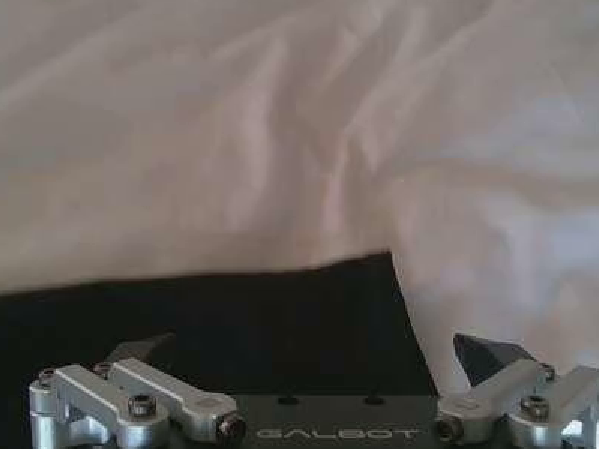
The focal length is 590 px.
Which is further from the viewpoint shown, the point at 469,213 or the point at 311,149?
the point at 311,149

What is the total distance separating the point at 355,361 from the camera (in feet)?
0.75

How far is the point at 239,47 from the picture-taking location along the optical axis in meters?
0.36

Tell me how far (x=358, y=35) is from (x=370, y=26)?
1.2 cm

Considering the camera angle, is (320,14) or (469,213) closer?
(469,213)

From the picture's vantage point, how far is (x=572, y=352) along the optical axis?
23.8cm

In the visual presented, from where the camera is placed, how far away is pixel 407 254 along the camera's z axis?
271 millimetres

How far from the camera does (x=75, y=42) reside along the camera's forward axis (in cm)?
35.6

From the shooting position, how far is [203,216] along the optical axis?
28.1cm

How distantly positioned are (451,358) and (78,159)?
8.08 inches

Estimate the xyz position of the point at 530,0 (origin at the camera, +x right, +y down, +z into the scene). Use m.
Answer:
(0.146, -0.142, 0.369)

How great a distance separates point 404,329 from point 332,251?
53mm

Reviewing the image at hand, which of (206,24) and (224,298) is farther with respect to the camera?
(206,24)

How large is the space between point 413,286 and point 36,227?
0.18 m

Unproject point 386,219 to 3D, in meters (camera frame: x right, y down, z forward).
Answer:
(0.041, -0.002, 0.282)

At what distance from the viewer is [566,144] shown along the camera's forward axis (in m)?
0.30

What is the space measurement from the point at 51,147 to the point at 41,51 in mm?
83

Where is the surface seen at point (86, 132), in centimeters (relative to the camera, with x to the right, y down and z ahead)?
(-11.5, -4.9, 31.2)

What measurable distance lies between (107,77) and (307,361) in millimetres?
211

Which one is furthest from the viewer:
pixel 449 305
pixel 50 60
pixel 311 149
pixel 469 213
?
pixel 50 60

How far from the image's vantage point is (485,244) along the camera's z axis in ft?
0.89

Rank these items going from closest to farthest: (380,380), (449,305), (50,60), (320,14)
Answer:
(380,380) → (449,305) → (50,60) → (320,14)

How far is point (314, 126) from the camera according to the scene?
317 mm
